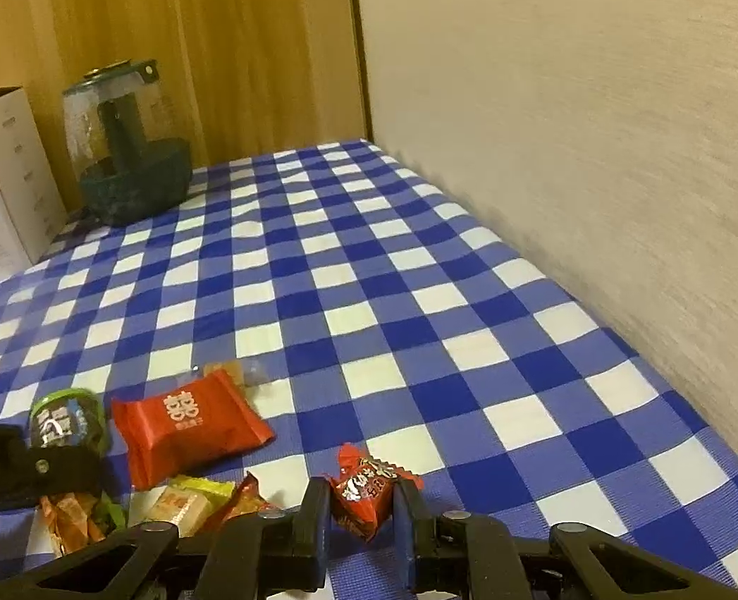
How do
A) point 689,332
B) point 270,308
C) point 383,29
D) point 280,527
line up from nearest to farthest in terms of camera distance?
point 280,527 → point 689,332 → point 270,308 → point 383,29

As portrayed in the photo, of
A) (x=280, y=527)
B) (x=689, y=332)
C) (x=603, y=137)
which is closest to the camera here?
(x=280, y=527)

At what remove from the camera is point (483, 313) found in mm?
301

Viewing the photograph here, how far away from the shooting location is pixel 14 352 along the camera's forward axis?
0.334m

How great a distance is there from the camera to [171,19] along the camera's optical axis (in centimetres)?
52.4

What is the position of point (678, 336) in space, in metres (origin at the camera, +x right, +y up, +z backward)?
(0.152, -0.014, -0.227)

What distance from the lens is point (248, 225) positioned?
0.458 m

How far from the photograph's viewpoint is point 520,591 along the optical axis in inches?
2.51

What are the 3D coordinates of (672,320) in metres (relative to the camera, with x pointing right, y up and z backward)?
(0.149, -0.006, -0.230)

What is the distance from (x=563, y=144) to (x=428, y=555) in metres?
0.267

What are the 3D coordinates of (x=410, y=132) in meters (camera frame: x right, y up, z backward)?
(0.043, 0.176, -0.535)

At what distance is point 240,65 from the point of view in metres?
0.579

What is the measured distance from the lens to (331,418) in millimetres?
241

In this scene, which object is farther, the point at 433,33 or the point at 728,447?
the point at 433,33

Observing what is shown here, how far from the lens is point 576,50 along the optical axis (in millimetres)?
248

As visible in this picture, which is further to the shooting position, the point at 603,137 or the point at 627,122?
the point at 603,137

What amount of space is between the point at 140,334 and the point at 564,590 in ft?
1.044

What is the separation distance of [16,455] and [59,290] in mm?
324

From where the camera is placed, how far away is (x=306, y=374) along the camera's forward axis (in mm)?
273

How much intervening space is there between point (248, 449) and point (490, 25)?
0.312 metres

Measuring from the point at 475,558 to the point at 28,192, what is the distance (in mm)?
586

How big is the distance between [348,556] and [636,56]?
0.252m

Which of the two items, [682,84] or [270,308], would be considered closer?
[682,84]
